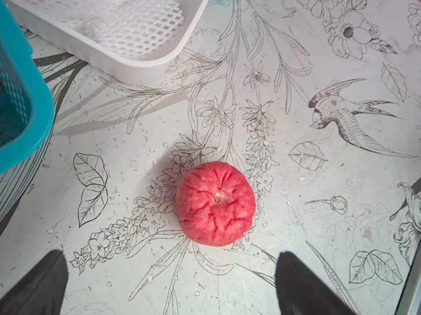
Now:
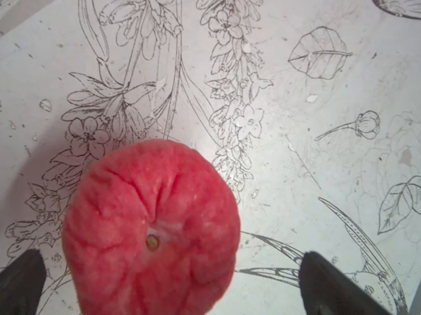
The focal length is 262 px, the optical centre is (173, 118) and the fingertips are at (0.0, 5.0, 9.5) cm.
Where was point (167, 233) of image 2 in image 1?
[224, 194]
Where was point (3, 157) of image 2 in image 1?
[142, 163]
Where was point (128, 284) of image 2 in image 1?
[208, 208]
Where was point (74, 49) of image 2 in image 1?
[183, 124]
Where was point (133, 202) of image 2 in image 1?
[214, 176]
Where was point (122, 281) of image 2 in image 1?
[206, 205]
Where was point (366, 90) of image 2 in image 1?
[337, 183]
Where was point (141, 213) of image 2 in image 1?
[216, 181]
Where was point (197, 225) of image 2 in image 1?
[237, 192]
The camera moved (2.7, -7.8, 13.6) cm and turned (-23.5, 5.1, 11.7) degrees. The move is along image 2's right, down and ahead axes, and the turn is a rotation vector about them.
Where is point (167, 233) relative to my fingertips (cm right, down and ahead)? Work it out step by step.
Same point in image 1: (224, 194)
Lens distortion: small
Without the rotation = (224, 194) rotated by (23.5, -5.1, -11.7) degrees = (202, 76)
Disparity in y = 76 − 233 = -157 px
Pixels from centre = 76 − 118 = -42 px
Depth = (focal length × move down − pixels from centre × move ahead) / disparity = (262 × (-7.8) − (-42) × 13.6) / (-157) = (-2043.6 − (-571.2)) / (-157) = -1472.4 / (-157) = 9.4 cm
Right of the camera ≈ -0.2 cm
Down from the camera ≈ 3.8 cm
From the fingertips = (right, down, depth) − fingertips = (-0.2, 3.8, 9.4) − (0.0, 5.0, 9.5) = (-0.2, -1.2, -0.1) cm
Between the fingers? maybe
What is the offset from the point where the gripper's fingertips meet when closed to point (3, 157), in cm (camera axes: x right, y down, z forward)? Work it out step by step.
Same point in image 1: (142, 163)
Lens distortion: small
Without the rotation = (142, 163) rotated by (23.5, -5.1, -11.7) degrees = (116, 63)
Disparity in x = 116 − 3 = 113 px
Pixels from centre = 116 − 173 = -57 px
Depth = (focal length × move right − pixels from centre × move ahead) / disparity = (262 × 2.7 − (-57) × 13.6) / 113 = (707.4 − (-775.2)) / 113 = 1482.6 / 113 = 13.1 cm
Right of the camera = (x − centre x) × depth / focal length = (3 − 173) × 13.1 / 262 = -8.5 cm
Down from the camera = (y − centre y) × depth / focal length = (157 − 118) × 13.1 / 262 = 1.9 cm
From the fingertips = (right, down, depth) − fingertips = (-8.5, 1.9, 13.1) − (0.0, 5.0, 9.5) = (-8.5, -3.1, 3.6) cm
Between the fingers? no
